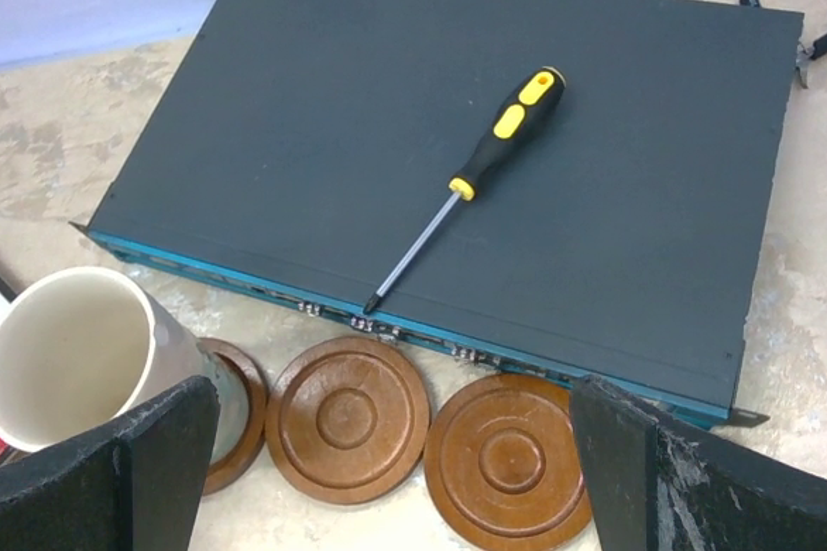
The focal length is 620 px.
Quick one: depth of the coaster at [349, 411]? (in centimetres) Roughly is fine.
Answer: The depth is 40 centimetres.
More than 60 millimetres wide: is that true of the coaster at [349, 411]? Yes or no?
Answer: Yes
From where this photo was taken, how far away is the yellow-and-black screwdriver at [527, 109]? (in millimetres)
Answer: About 387 millimetres.
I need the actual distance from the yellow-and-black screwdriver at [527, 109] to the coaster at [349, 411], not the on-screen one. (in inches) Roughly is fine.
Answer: Roughly 9 inches in a straight line.
